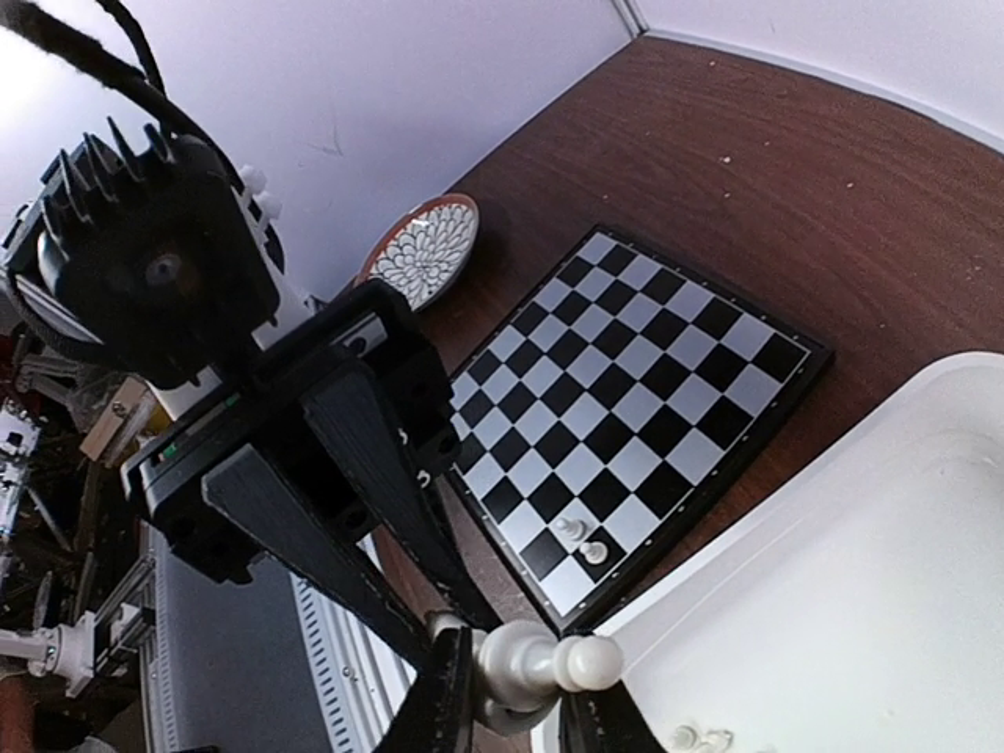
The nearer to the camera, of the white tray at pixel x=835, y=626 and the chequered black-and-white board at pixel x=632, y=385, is the white tray.
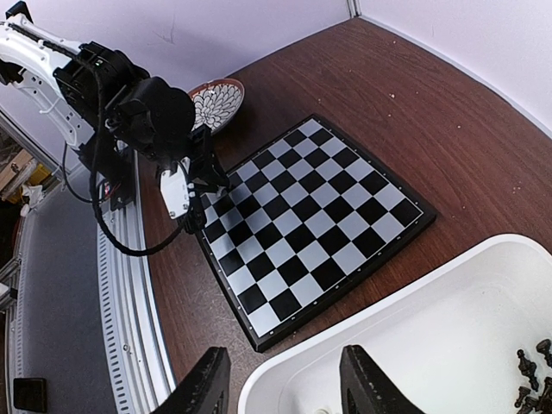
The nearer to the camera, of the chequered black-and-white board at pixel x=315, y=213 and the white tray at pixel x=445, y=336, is the white tray.
